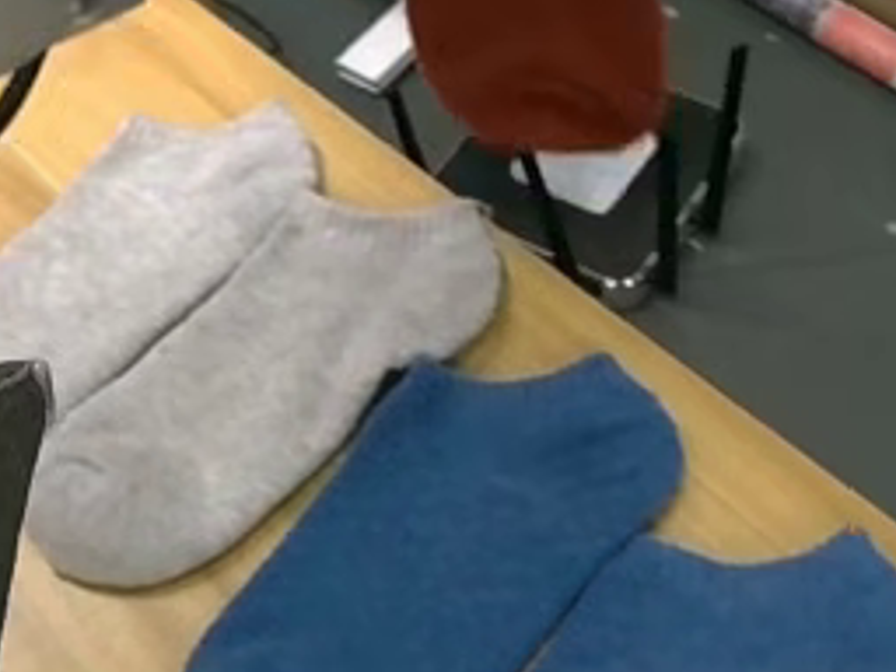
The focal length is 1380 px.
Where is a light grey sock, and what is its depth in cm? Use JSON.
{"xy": [173, 463], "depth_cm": 41.9}
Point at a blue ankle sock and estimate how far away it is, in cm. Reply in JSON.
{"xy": [414, 589], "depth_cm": 38.1}
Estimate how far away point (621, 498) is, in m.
0.389
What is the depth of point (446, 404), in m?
0.413
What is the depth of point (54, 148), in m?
0.531
